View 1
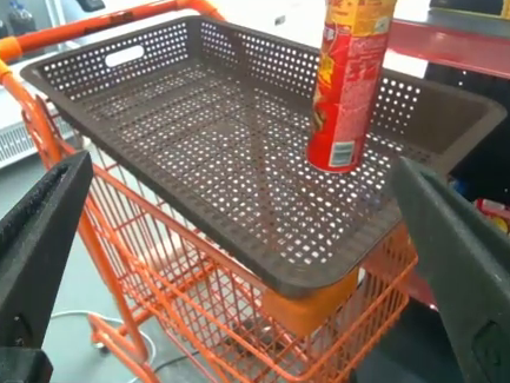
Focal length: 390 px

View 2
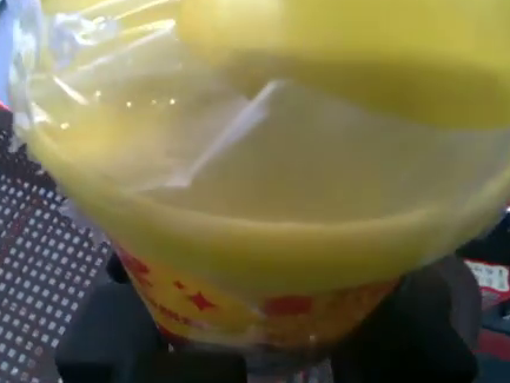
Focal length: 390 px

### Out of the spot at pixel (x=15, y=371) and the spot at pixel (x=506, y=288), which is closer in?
the spot at pixel (x=15, y=371)

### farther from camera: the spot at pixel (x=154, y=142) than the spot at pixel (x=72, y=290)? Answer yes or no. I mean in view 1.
no

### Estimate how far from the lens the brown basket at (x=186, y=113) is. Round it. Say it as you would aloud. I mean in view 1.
fifty-seven centimetres

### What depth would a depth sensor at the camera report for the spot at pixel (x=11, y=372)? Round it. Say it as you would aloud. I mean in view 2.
thirty centimetres

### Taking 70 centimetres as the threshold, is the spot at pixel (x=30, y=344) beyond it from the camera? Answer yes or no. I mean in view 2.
no

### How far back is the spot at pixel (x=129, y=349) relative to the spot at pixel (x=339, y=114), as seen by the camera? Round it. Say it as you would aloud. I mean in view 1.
forty-four centimetres

